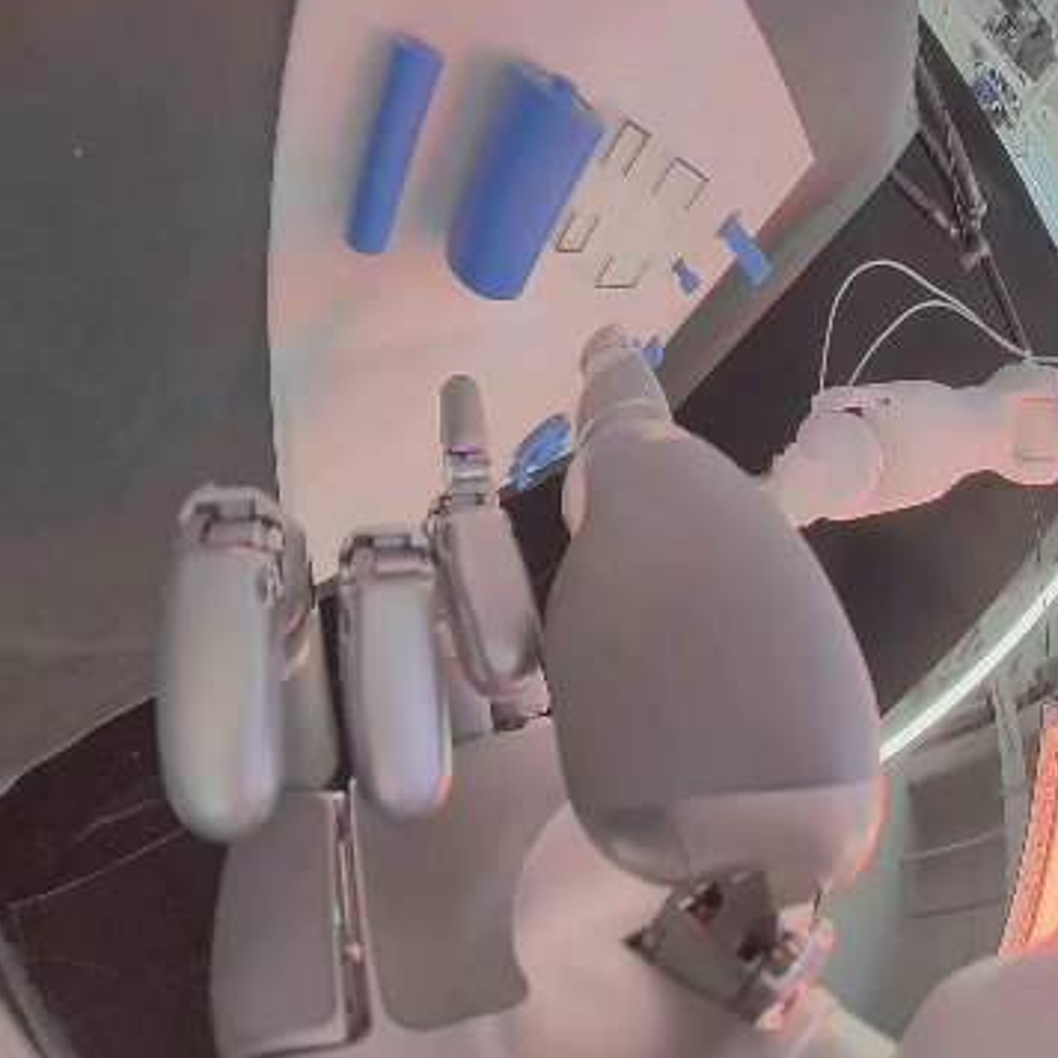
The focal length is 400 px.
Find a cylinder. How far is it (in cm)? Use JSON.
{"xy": [539, 141], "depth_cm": 9.8}
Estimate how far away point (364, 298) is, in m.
0.13
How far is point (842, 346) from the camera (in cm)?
61.7
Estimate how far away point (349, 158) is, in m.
0.09
